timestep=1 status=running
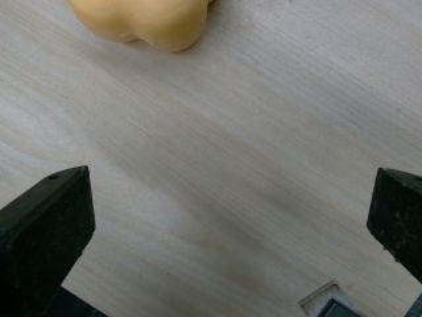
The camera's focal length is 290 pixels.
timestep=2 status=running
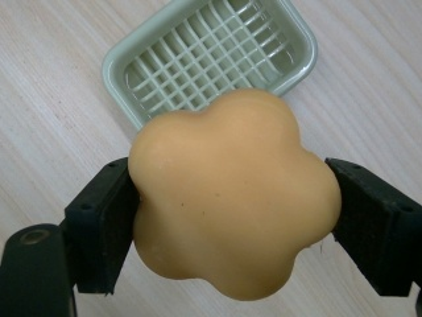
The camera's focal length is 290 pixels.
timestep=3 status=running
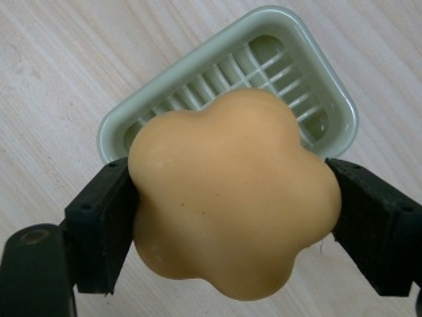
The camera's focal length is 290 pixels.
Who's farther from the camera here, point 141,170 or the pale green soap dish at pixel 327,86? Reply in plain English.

As for point 141,170 and the pale green soap dish at pixel 327,86, the farther away is the pale green soap dish at pixel 327,86.

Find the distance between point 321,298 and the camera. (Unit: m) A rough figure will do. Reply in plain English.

Point 321,298 sits 0.19 m from the camera.

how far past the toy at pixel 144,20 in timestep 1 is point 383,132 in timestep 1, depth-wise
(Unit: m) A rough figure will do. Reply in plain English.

Along the viewing axis, point 383,132 in timestep 1 lies beyond the toy at pixel 144,20 in timestep 1 by 0.03 m.

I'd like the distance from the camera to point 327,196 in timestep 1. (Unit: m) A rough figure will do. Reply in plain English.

Along the camera's viewing axis, point 327,196 in timestep 1 is 0.13 m out.

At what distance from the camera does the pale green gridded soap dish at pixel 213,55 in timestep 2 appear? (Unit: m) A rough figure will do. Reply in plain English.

Seen from the camera, the pale green gridded soap dish at pixel 213,55 in timestep 2 lies at a depth of 0.19 m.

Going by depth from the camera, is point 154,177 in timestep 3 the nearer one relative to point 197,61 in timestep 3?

Yes.

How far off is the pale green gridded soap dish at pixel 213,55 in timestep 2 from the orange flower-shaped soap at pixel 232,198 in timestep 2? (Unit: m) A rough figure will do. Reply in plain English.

In the real scene, the orange flower-shaped soap at pixel 232,198 in timestep 2 and the pale green gridded soap dish at pixel 213,55 in timestep 2 are separated by 0.15 m, point to point.

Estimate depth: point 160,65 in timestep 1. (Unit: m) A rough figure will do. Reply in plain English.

From the lens, point 160,65 in timestep 1 is about 0.13 m away.

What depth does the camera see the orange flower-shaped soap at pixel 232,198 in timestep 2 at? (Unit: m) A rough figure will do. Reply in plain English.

The range from the camera to the orange flower-shaped soap at pixel 232,198 in timestep 2 is 0.07 m.

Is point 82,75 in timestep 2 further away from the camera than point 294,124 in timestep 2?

Yes.

